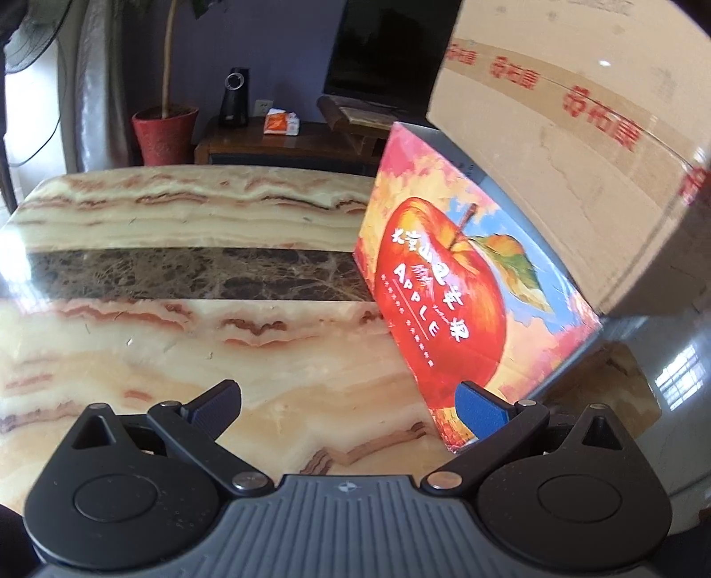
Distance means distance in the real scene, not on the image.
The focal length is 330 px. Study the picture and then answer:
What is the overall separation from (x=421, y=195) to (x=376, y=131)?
0.922m

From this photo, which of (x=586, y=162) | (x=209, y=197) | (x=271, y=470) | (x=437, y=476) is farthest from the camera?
(x=209, y=197)

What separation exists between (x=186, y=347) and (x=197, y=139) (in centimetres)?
119.7

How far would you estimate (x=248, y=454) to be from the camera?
264 mm

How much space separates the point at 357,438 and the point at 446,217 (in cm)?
22.2

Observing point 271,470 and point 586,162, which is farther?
point 271,470

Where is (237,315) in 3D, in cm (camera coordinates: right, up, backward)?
(-12.8, -0.8, -36.6)

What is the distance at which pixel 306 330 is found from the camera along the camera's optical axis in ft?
1.234

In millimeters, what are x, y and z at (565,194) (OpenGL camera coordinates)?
(148, 78, -180)

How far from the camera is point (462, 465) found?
65 mm

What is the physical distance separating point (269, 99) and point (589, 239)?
1512 millimetres

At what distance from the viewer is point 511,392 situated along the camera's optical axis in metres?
0.230

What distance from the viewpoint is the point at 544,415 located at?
8.5 centimetres

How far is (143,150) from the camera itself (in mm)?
932

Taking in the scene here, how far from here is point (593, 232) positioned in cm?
16.2

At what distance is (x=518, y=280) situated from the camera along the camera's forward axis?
0.711 ft

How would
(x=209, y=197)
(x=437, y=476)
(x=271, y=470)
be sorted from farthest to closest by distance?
1. (x=209, y=197)
2. (x=271, y=470)
3. (x=437, y=476)

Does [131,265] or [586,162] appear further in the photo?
[131,265]

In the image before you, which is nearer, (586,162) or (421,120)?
(586,162)

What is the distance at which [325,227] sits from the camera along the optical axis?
1.728 ft

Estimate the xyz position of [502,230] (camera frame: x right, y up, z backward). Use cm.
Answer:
(11.6, 5.8, -22.4)

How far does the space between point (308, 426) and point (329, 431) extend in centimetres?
2.0

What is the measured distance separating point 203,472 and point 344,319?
0.338 meters
